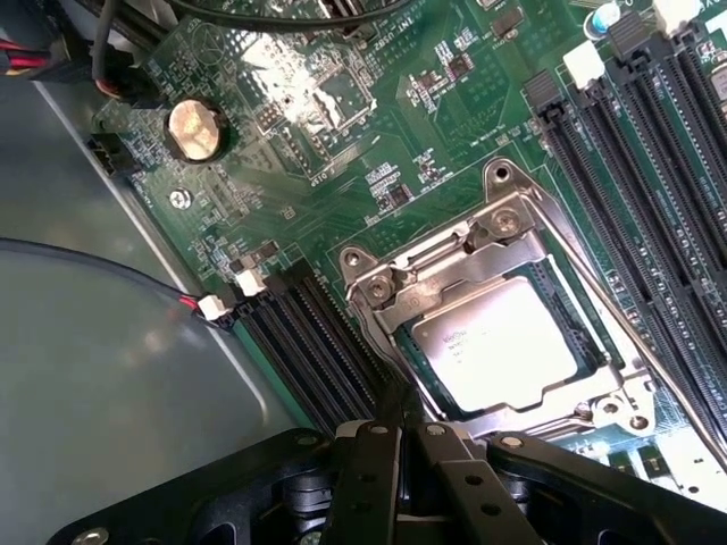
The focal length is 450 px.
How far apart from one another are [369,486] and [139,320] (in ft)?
0.358

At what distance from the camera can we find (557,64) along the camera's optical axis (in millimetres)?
121

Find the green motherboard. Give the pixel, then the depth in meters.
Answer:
(341,148), 0.146 meters

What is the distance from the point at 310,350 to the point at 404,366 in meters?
0.037

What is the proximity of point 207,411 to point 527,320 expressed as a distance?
0.116m

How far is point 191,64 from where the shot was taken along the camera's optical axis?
15.1 cm

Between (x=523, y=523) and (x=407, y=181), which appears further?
(x=407, y=181)

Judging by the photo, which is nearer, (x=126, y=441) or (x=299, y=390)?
(x=126, y=441)

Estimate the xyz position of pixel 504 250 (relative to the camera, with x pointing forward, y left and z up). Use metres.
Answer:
(0.134, -0.043, 0.008)

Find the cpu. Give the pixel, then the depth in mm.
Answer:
(501, 341), 144 mm

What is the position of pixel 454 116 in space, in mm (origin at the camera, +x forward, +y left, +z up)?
(133, -27, 48)

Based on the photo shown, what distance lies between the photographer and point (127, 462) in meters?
0.130

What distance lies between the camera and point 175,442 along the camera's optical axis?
145 millimetres

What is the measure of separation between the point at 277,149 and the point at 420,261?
62 mm

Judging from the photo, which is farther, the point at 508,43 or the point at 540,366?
the point at 540,366

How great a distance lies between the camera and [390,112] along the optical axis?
0.453 feet

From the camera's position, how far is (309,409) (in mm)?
183

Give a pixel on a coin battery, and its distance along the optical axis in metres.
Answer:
[194,126], 0.153 metres

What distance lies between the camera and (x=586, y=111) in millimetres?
119

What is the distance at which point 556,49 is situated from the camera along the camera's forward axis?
0.394ft
